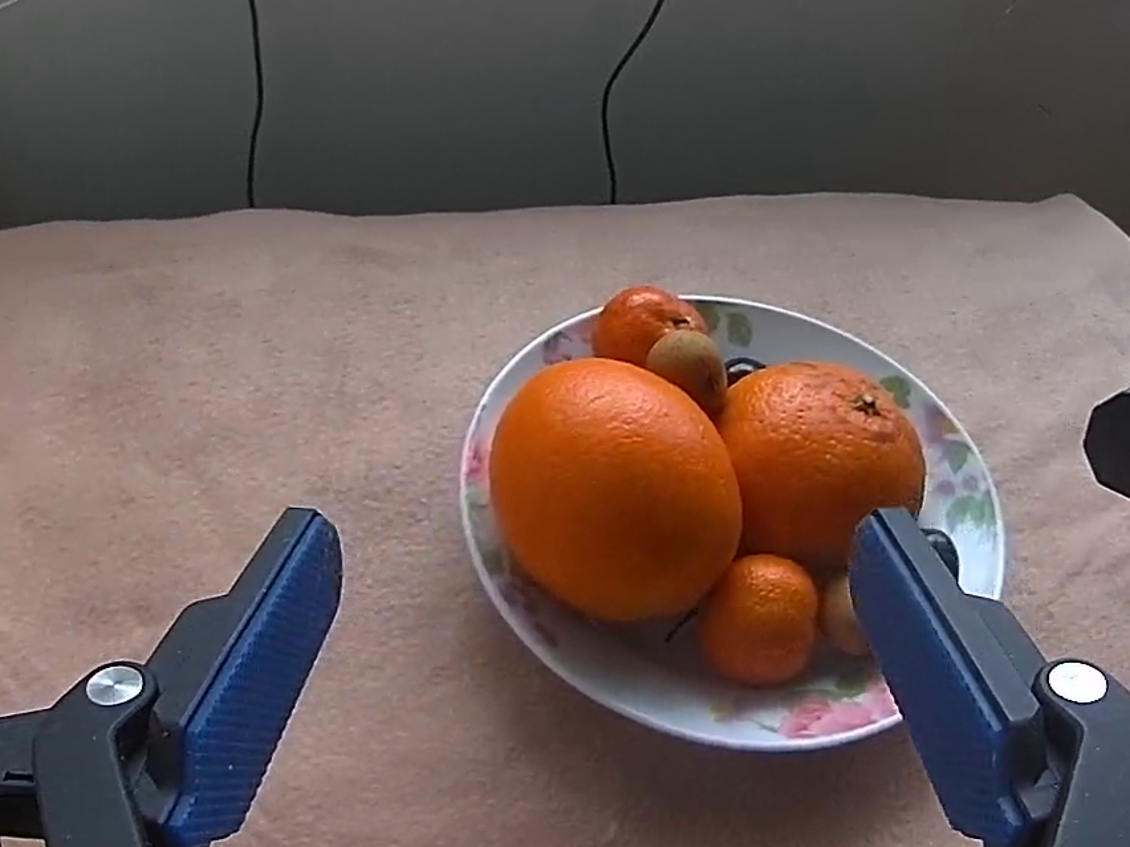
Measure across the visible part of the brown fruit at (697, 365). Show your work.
Actual span ≈ 2.6 cm
Endpoints: (660, 338), (727, 387)
Span in the image = √((727 − 660)² + (387 − 338)²) = 83 px
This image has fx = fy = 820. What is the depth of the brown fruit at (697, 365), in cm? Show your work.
Depth = focal length × actual span / span in the image = 820 × 2.6 / 83 = 25.7 cm
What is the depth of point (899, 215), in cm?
45.4
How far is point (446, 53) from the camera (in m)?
0.477
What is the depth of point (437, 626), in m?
0.228
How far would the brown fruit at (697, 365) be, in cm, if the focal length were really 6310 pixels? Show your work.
Depth = focal length × actual span / span in the image = 6310 × 2.6 / 83 = 197.7 cm
